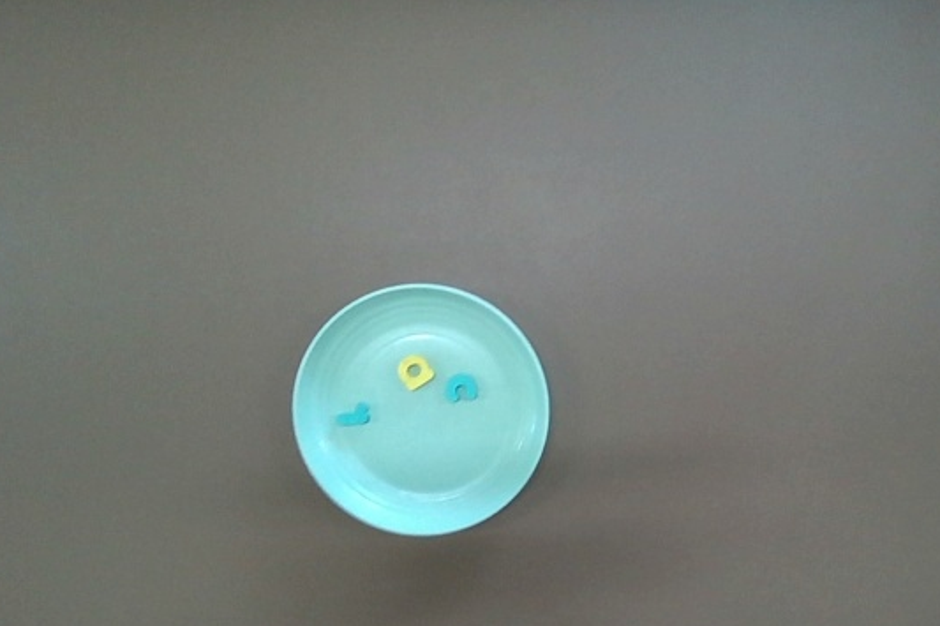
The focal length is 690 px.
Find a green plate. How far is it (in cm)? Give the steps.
Location: (429, 459)
Endpoints: (293, 409), (547, 409)
Apparent span = 547 − 293 = 254 px
True span ≈ 19.7 cm
Depth = focal length × true span / apparent span = 690 × 19.7 / 254 = 53.5 cm
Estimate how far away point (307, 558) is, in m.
0.567
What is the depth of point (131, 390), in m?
0.545
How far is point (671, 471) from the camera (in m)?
0.573
